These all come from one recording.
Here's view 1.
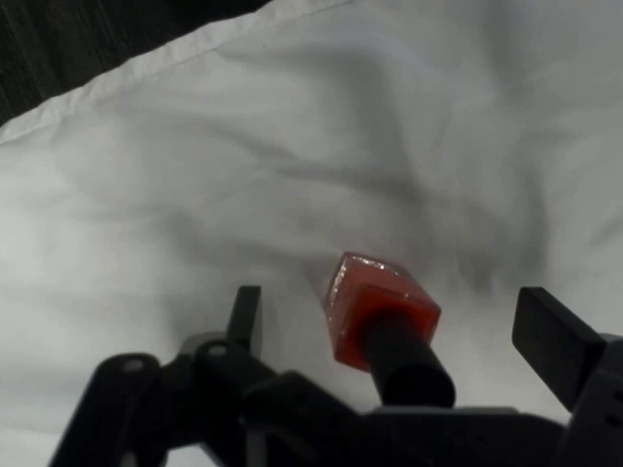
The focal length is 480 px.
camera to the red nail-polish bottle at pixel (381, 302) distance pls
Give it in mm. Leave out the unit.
144
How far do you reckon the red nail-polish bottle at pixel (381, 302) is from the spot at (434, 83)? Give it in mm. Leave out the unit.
81
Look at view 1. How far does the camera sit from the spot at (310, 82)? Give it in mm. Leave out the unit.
168
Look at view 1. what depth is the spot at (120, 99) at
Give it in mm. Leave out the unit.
166
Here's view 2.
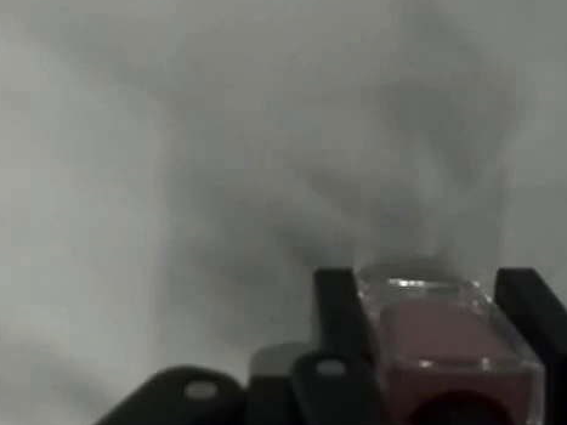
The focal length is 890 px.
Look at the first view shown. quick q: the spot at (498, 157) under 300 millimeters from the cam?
Yes.
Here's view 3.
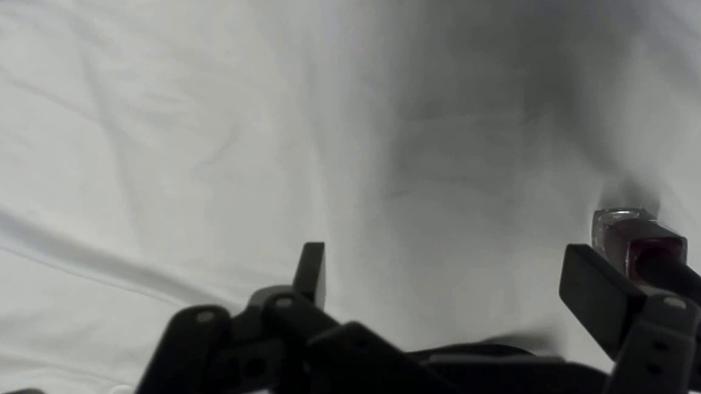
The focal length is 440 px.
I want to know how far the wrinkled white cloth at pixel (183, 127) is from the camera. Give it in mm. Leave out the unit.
270
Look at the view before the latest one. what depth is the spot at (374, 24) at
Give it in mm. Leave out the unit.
168
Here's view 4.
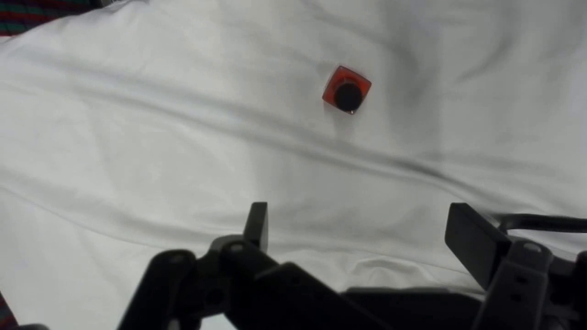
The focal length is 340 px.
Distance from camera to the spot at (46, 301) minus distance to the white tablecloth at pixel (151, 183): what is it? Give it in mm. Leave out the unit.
61
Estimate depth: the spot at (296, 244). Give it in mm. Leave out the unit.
329
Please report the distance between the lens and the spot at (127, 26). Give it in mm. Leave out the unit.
283
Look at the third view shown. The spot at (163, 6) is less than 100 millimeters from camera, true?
No.
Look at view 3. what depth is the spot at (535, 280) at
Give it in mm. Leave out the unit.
268
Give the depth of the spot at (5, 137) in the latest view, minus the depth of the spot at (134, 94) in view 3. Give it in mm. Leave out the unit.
69
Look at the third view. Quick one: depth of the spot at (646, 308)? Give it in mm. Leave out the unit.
112
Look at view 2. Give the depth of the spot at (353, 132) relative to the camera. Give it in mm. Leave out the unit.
175
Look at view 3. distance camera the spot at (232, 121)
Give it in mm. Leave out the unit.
264
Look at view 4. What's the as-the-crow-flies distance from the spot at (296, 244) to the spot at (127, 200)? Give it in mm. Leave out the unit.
175
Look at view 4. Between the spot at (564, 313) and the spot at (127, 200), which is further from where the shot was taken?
spot at (127, 200)
